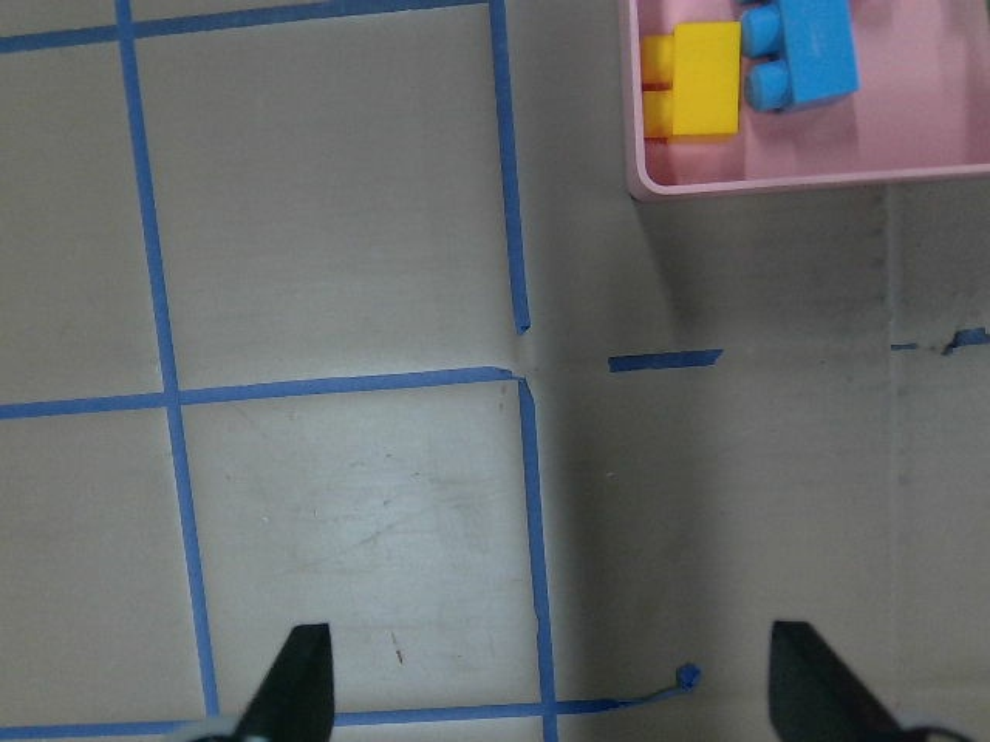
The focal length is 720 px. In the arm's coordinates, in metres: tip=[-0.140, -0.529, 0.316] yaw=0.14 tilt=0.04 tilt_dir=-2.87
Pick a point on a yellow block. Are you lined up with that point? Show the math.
Yellow block: pixel (710, 79)
Where the gripper would land: (538, 404)
Error right in the picture ≈ 0.102 m
Error up in the picture ≈ 0.201 m
Picture right, in the arm's axes = (cos(yaw), sin(yaw)) = (cos(0.14), sin(0.14)) = (0.990, 0.140)
Picture up, in the arm's axes = (-sin(yaw), cos(yaw)) = (-0.140, 0.990)
Move = error right × picture right + error up × picture up = 0.102 × (0.990, 0.140) + 0.201 × (-0.140, 0.990) = (0.073, 0.213) m
New position = tip + move = (-0.140, -0.529) + (0.073, 0.213) = (-0.067, -0.316) m
Distance to move = √(0.073² + 0.213²) = 0.225 m
Lined up (within 0.02 m)? 0.225 ≥ 0.02, so no
